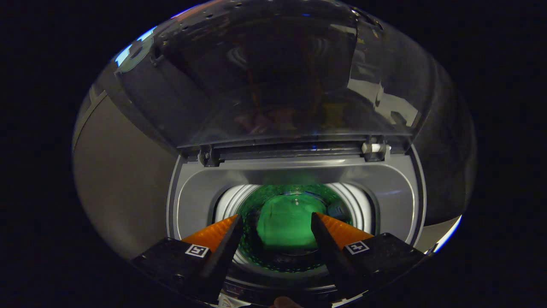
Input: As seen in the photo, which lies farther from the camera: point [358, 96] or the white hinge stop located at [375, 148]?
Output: the white hinge stop located at [375, 148]
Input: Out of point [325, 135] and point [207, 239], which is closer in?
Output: point [207, 239]
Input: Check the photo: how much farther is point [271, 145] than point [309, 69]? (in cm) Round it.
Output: approximately 9 cm
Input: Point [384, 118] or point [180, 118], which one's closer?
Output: point [384, 118]
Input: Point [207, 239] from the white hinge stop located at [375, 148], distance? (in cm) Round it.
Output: approximately 20 cm
